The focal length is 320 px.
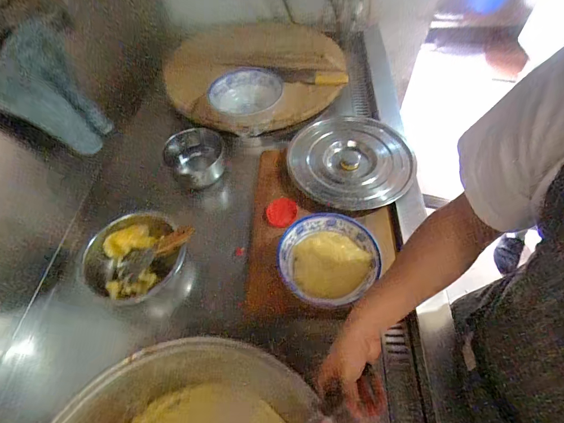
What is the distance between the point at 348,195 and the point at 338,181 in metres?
0.05

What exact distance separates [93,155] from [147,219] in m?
0.18

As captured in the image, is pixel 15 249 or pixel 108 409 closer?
pixel 108 409

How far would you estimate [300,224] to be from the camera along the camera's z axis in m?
0.66

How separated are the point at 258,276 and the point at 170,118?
44.9 cm

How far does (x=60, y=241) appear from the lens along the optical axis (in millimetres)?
762

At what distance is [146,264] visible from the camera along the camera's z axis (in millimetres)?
681

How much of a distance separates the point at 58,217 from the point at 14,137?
0.19 meters

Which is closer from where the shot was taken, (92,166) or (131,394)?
(131,394)

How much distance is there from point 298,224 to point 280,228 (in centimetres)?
9.0

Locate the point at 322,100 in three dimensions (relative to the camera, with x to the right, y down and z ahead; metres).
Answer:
(0.115, -0.318, 0.920)

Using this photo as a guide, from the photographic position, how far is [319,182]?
2.513 ft

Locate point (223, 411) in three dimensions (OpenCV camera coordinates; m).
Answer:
(-0.129, 0.437, 0.704)

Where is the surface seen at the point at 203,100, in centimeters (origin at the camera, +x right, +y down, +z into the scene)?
(-20.3, -28.5, 82.9)

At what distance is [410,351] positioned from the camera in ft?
1.90

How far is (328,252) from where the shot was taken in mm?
630

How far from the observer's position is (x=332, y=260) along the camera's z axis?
0.62 meters

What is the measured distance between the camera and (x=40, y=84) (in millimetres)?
592

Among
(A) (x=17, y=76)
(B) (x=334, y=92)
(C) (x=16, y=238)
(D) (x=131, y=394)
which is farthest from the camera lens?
(B) (x=334, y=92)

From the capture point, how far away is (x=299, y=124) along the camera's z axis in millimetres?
889

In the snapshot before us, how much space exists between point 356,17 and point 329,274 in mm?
963

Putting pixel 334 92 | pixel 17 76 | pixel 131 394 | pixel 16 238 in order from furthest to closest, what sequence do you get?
pixel 334 92 → pixel 16 238 → pixel 131 394 → pixel 17 76

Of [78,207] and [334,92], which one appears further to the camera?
[334,92]
